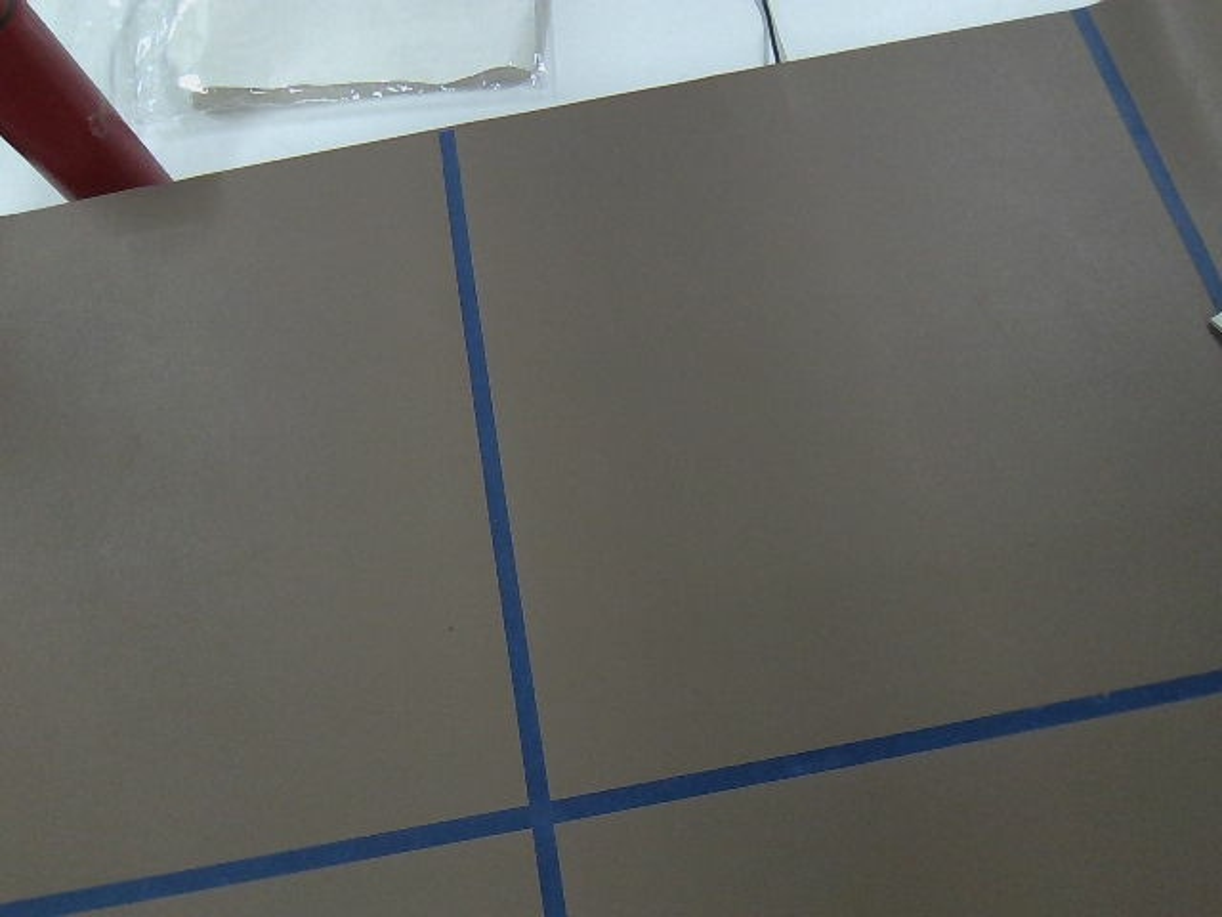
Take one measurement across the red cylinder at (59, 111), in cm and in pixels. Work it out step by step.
True size: about 6.0 cm
Endpoints: (16, 147), (93, 84)
Size in pixels = sqrt((93 - 16)^2 + (147 - 84)^2) = 99 px
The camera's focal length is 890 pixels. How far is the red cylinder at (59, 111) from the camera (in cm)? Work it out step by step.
Distance = focal length * true size / size in pixels = 890 * 6.0 / 99 = 53.9 cm
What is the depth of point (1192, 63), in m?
0.531
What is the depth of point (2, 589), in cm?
46.8
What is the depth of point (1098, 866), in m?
0.390
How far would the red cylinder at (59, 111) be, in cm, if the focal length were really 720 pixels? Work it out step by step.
Distance = focal length * true size / size in pixels = 720 * 6.0 / 99 = 43.6 cm
